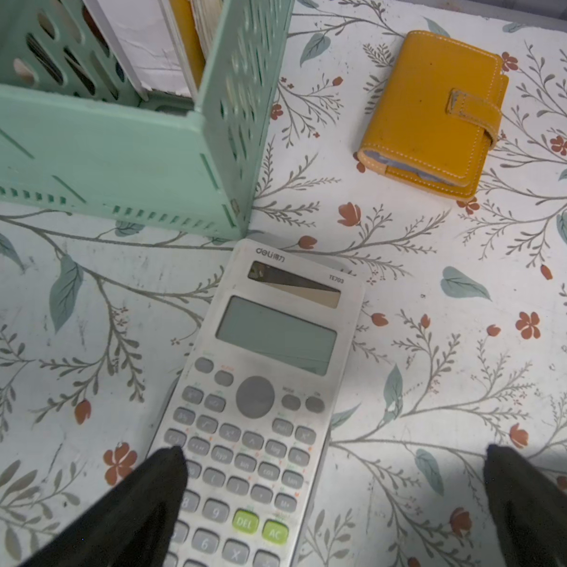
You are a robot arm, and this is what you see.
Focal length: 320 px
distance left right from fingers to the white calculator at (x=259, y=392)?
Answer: 1.3 inches to the left to line up with the white calculator at (x=259, y=392).
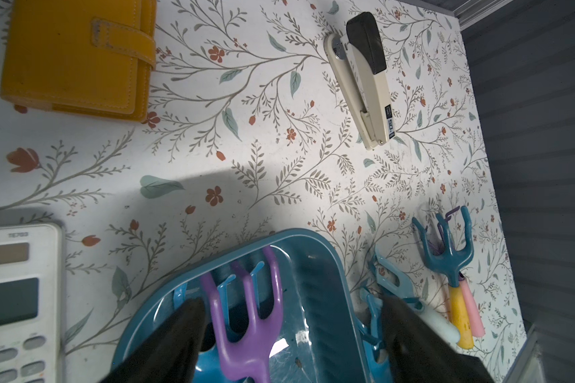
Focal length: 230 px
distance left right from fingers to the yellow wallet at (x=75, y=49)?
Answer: 5.8 inches to the left to line up with the yellow wallet at (x=75, y=49).
